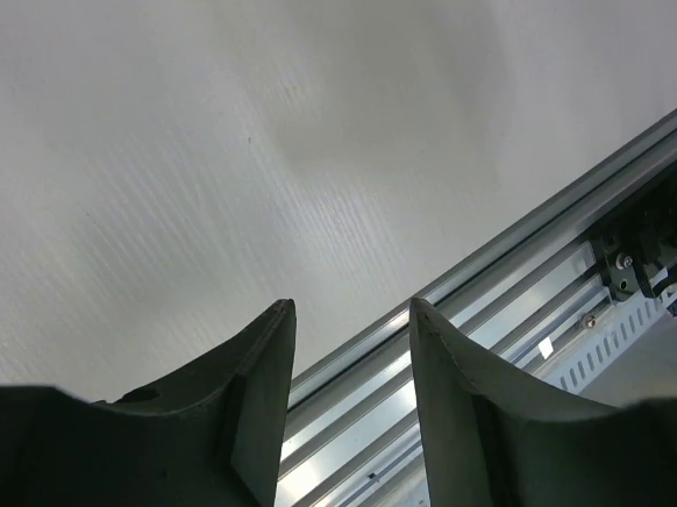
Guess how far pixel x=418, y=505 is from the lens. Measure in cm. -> 30.7 centimeters
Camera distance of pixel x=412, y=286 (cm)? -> 28.3 centimeters
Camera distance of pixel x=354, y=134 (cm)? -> 25.2 centimeters
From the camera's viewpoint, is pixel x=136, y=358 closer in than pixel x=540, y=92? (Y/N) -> Y
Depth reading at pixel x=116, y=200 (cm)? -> 20.9 centimeters
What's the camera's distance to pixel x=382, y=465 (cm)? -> 29.1 centimeters
